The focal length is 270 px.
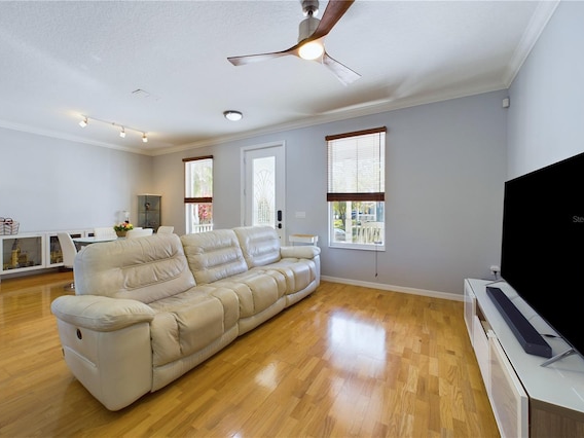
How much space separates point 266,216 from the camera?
16.0 feet

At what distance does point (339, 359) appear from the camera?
211 centimetres

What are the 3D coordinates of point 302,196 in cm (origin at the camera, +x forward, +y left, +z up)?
(442, -17, 37)

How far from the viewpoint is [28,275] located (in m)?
4.42

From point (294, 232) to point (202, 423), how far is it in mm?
3269

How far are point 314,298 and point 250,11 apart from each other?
3033 millimetres

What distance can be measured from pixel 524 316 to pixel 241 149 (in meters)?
4.56

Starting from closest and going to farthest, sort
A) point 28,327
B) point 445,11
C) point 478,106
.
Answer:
point 445,11
point 28,327
point 478,106

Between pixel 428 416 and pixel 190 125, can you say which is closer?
pixel 428 416

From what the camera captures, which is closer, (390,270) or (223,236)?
(223,236)

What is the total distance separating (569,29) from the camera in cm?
173

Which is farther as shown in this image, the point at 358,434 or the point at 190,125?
the point at 190,125

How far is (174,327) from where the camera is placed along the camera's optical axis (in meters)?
1.69

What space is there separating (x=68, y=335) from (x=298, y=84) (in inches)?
123

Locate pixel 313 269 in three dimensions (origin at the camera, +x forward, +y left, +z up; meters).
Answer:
(3.51, -0.27, -0.67)

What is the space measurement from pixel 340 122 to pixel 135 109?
3009 mm

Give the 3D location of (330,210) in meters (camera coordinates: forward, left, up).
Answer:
(4.23, -0.60, 0.14)

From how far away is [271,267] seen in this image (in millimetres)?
3149

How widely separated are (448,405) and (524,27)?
2.83 meters

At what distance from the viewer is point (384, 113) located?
12.4 ft

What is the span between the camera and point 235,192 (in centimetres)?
514

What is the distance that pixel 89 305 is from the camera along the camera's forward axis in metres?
1.49

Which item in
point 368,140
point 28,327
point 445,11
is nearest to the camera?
point 445,11
